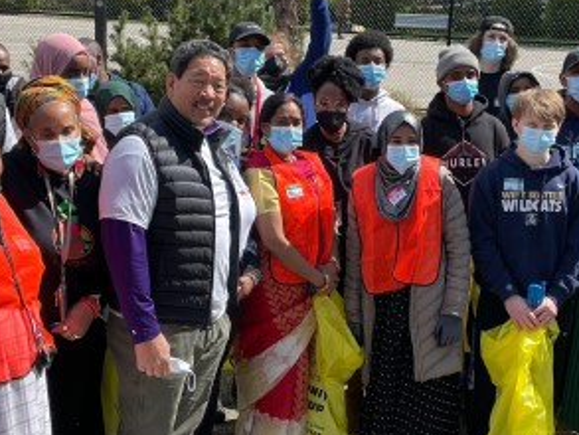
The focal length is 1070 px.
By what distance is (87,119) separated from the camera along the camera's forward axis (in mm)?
5128

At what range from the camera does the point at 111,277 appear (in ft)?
12.6

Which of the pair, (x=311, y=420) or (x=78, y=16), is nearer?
(x=311, y=420)

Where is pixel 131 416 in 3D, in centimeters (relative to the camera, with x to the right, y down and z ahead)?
(-60, 76, 407)

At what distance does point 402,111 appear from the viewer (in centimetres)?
478

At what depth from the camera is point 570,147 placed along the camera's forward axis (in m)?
5.42

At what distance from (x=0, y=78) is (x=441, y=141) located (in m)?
2.70

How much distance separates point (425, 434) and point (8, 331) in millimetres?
2057

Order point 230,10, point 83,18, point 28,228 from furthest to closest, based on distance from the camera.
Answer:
point 83,18 → point 230,10 → point 28,228

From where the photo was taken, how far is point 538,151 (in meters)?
4.60

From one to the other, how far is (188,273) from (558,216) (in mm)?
1686

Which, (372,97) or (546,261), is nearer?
(546,261)

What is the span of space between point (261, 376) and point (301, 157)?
0.98 meters

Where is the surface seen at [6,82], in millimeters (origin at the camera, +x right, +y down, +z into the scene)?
(-1696, -812, 6387)

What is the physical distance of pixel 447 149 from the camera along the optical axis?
5426 mm

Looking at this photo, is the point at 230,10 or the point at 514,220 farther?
the point at 230,10

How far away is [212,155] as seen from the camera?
13.4ft

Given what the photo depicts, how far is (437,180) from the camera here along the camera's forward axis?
15.2 feet

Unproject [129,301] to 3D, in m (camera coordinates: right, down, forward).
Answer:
(-0.57, 0.30, 3.76)

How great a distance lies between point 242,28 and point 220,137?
2329 millimetres

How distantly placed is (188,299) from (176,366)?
25 centimetres

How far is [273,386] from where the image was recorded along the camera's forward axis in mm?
4695

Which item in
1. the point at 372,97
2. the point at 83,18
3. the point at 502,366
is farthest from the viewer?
the point at 83,18
